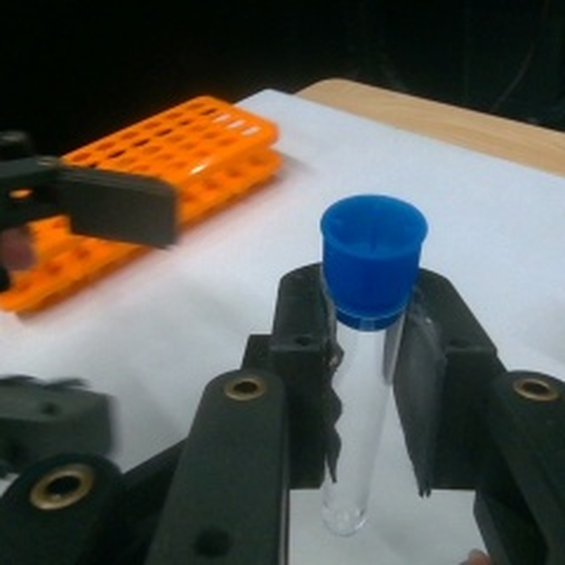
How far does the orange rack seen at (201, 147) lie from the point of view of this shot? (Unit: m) 0.402
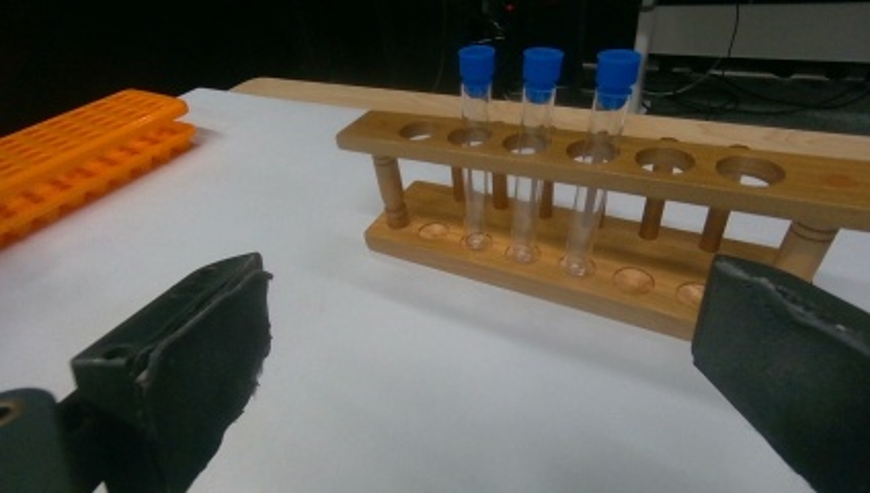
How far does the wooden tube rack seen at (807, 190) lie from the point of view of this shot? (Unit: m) 0.158
